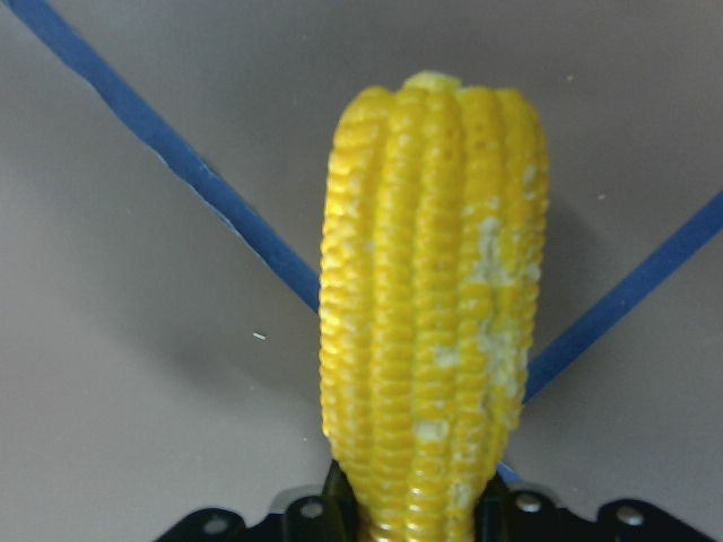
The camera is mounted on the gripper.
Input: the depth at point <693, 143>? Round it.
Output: 17 centimeters
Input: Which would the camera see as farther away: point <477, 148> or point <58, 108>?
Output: point <58, 108>
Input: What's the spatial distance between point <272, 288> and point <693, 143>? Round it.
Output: 15 centimeters
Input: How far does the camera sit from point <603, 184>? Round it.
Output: 17 centimeters
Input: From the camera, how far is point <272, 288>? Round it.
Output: 18 centimeters
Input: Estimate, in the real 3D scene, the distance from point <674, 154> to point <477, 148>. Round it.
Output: 10 centimeters
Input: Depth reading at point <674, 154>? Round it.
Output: 17 centimeters
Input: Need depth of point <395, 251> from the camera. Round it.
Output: 11 centimeters
